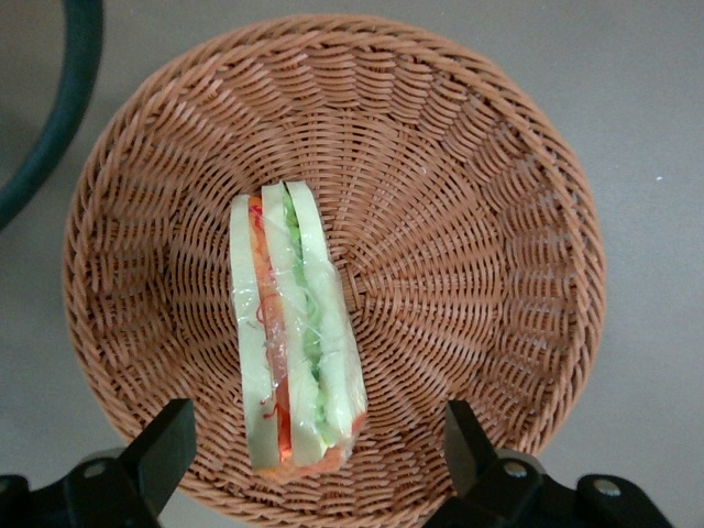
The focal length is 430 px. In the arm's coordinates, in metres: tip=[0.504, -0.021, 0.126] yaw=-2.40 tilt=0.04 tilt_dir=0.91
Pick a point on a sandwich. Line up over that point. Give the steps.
Sandwich: at (293, 330)
Going straight down, the gripper lands at: (325, 395)
Offset right in the image ~ -0.015 m
Offset up in the image ~ 0.022 m
Image right, in the arm's axes = (cos(yaw), sin(yaw)) = (cos(-2.40), sin(-2.40)) = (-0.737, -0.675)
Image up, in the arm's axes = (-sin(yaw), cos(yaw)) = (0.675, -0.737)
Move = offset right * image right + offset up * image up = -0.015 * (-0.737, -0.675) + 0.022 * (0.675, -0.737) = (0.026, -0.006) m
Target = tip + move = (0.504, -0.021) + (0.026, -0.006) = (0.530, -0.027) m
Distance to move = sqrt(0.026**2 + (-0.006)**2) = 0.027 m
Already lined up (within 0.02 m)? 0.027 >= 0.02, so no
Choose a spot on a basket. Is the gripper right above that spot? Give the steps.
Basket: at (462, 276)
Going straight down, the gripper lands at: (325, 395)
Offset right in the image ~ 0.074 m
Offset up in the image ~ 0.029 m
Image right, in the arm's axes = (cos(yaw), sin(yaw)) = (cos(-2.40), sin(-2.40)) = (-0.737, -0.675)
Image up, in the arm's axes = (-sin(yaw), cos(yaw)) = (0.675, -0.737)
Move = offset right * image right + offset up * image up = 0.074 * (-0.737, -0.675) + 0.029 * (0.675, -0.737) = (-0.035, -0.071) m
Target = tip + move = (0.504, -0.021) + (-0.035, -0.071) = (0.469, -0.092) m
Distance to move = sqrt((-0.035)**2 + (-0.071)**2) = 0.079 m
Lined up (within 0.02 m)? 0.079 >= 0.02, so no
